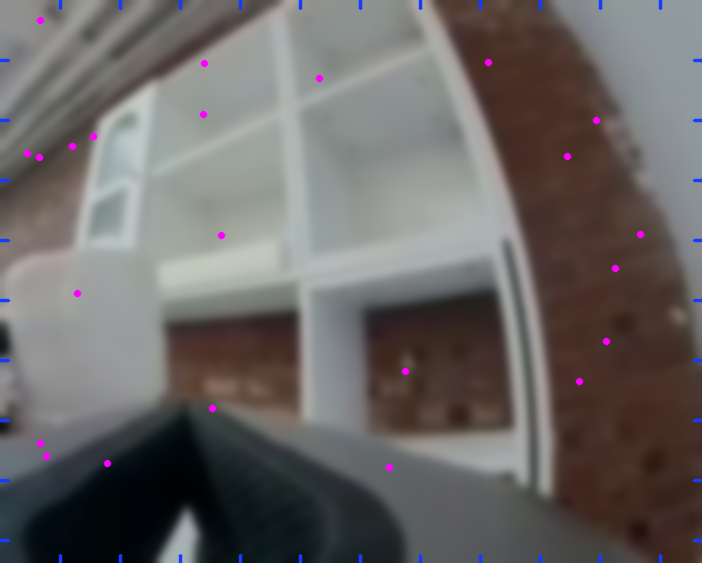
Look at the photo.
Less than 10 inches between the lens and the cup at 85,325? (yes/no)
yes

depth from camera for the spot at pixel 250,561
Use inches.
3.1 inches

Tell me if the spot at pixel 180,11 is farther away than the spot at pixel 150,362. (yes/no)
yes

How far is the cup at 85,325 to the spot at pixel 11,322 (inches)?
2.0 inches

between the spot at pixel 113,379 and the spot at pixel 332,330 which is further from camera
the spot at pixel 332,330

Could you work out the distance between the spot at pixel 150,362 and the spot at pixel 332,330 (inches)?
19.1 inches

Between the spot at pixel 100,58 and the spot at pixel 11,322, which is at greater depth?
the spot at pixel 100,58

